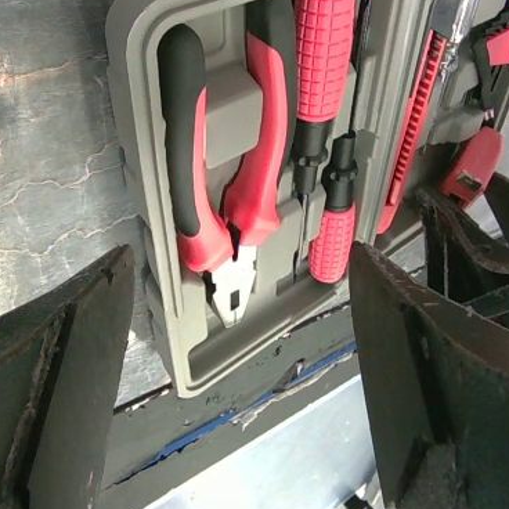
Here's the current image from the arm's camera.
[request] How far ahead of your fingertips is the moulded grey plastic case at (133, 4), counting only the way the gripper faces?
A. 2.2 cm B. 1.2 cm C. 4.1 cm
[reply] C
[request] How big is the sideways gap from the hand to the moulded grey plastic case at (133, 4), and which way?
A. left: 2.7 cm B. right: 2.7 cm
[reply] A
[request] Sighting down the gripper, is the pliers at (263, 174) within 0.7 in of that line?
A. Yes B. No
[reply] B
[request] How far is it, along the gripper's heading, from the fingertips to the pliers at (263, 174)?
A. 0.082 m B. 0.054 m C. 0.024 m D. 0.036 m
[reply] B
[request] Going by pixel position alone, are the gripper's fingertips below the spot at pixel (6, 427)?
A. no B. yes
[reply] A
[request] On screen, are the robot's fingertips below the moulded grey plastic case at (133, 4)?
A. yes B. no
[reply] A
